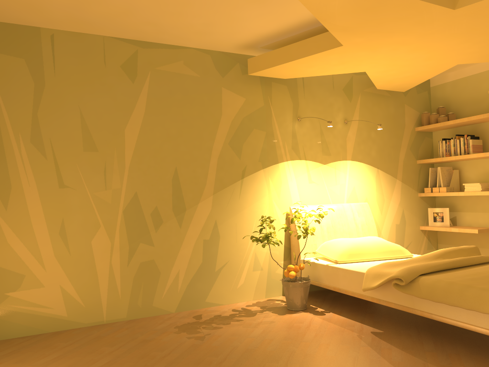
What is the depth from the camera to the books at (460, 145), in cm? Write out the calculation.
Edge pixels: (460, 134), (460, 155)
True span across the view ≈ 23.0 cm
Span in the image = 155 - 134 = 21 px
Focal length ≈ 420 px
Distance = focal length × true span / span in the image = 420 × 23.0 / 21 = 460.0 cm
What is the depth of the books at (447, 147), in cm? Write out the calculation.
Edge pixels: (447, 138), (446, 156)
True span across the view ≈ 21.3 cm
Span in the image = √((447 - 446)² + (156 - 138)²) = 18 px
Distance = focal length × true span / span in the image = 420 × 21.3 / 18 = 497.0 cm
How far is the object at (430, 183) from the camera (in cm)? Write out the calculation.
Edge pixels: (436, 170), (427, 193)
True span across the view ≈ 29.2 cm
Span in the image = √((436 - 427)² + (193 - 170)²) = 25 px
Distance = focal length × true span / span in the image = 420 × 29.2 / 25 = 490.6 cm
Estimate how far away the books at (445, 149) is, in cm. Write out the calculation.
Edge pixels: (444, 140), (445, 156)
True span across the view ≈ 18.9 cm
Span in the image = √((445 - 444)² + (156 - 140)²) = 16 px
Distance = focal length × true span / span in the image = 420 × 18.9 / 16 = 496.1 cm
